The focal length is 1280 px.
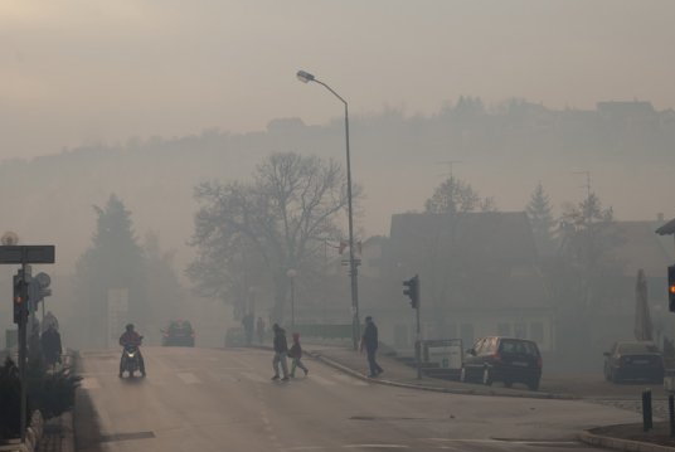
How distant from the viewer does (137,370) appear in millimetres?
42815

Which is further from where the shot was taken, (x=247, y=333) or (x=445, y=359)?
(x=247, y=333)

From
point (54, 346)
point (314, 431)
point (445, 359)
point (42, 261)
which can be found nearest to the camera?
point (42, 261)

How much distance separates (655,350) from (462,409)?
16685mm

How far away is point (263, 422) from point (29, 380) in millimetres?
5048

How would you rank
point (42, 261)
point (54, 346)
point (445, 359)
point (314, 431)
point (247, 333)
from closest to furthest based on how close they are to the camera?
1. point (42, 261)
2. point (314, 431)
3. point (54, 346)
4. point (445, 359)
5. point (247, 333)

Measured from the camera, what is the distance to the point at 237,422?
2722 cm

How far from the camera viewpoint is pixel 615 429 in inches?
940

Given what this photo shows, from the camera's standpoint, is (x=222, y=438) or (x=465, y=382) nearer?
(x=222, y=438)

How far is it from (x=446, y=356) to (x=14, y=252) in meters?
30.3

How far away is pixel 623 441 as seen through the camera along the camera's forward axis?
2196cm

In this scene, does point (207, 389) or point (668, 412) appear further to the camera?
point (207, 389)

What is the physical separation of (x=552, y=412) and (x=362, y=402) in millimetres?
5238

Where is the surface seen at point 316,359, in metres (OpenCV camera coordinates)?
(-0.79, 5.12, 49.15)

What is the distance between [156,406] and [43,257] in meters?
10.3

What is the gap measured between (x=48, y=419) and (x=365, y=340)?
1593cm

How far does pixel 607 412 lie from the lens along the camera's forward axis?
29662 mm

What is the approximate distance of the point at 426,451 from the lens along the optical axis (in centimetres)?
2152

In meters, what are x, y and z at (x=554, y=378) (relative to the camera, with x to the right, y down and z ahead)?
(8.39, 5.88, 49.12)

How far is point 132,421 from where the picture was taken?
2772cm

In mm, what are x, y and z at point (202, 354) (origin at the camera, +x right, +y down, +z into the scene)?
(-5633, 5348, 53519)

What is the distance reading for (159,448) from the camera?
73.2 ft

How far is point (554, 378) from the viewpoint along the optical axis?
49122 millimetres
